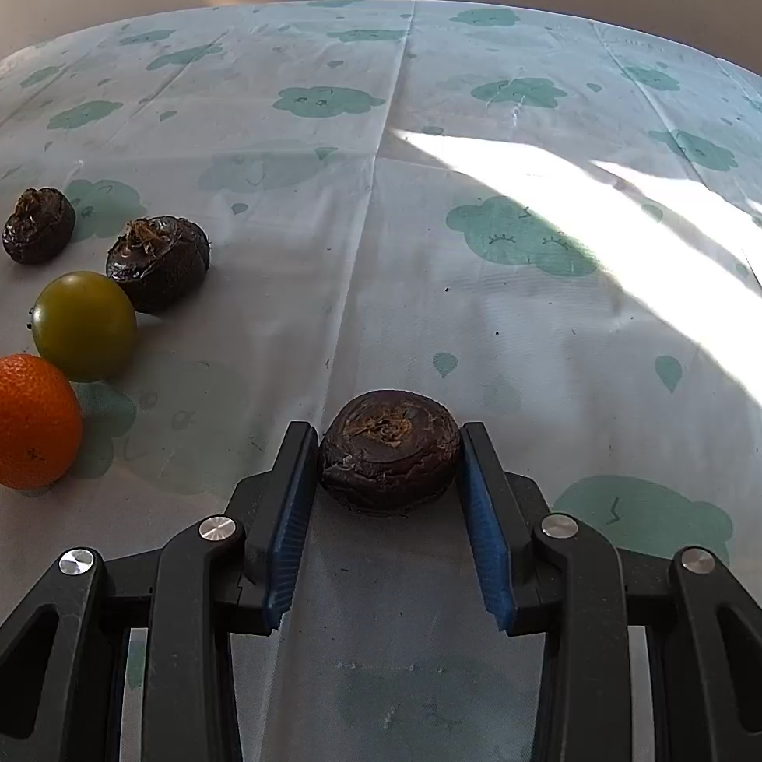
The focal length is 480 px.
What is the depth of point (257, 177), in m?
0.210
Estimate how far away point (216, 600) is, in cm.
6.4
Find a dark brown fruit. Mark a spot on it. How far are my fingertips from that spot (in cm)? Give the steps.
Where the fingertips would meet: pixel (385, 447), depth ≈ 12.9 cm
Dark brown fruit: pixel (392, 445), depth ≈ 10.6 cm
Forward = object depth - fingertip depth = 10.6 - 12.9 = -2.3 cm
Right of the fingertips ≈ 0.1 cm
Down from the fingertips ≈ -0.7 cm
Distance = sqrt(forward^2 + right^2 + down^2) = sqrt((-2.3)^2 + 0.1^2 + (-0.7)^2) = 2.4 cm
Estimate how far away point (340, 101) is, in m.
0.259
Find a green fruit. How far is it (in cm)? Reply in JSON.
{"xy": [81, 315], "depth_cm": 12.1}
